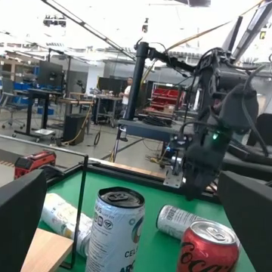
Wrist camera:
Operator: Work out how far the surface at [52, 182] is from the surface at [91, 28]. Tell me briefly.
Robot: Somewhere around 4883 millimeters.
Operator: distance from camera to the surface at [3, 190]? Tell me briefly.
Robot: Roughly 77 millimeters.
Operator: In terms of distance from the camera, by what margin does the surface at [39, 29] exceed the surface at [235, 214]? Tell me briefly.
Robot: My estimate is 4824 millimeters.
Operator: Estimate the camera's range to the surface at [52, 182]. Tell me briefly.
Robot: It's 649 millimeters away.
Operator: Which is farther away in this picture, the surface at [103, 94] or the surface at [140, 256]? Tell me briefly.
Robot: The surface at [103, 94] is the farther one.
